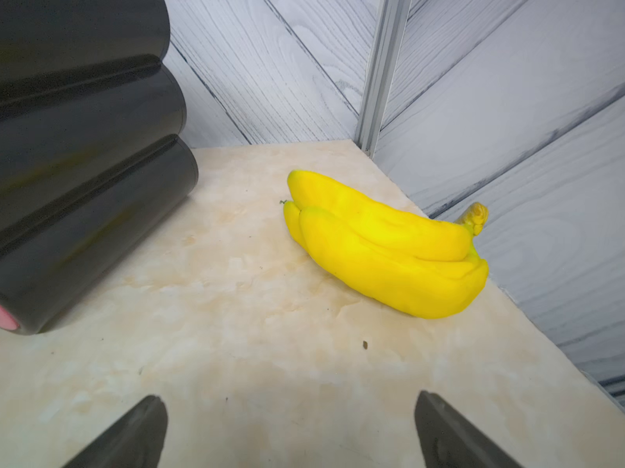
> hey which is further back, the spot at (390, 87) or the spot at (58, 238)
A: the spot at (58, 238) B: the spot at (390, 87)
B
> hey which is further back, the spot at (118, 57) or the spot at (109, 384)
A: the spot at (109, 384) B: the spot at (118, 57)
B
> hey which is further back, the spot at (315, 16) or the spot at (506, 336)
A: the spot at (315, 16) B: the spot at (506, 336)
A
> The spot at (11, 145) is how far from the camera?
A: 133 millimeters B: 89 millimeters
A
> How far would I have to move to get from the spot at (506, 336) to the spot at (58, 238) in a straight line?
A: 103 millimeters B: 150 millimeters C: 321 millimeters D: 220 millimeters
C
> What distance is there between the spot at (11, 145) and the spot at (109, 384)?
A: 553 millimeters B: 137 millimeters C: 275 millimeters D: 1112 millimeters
B
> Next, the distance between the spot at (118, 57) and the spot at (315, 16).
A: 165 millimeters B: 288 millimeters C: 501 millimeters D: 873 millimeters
B
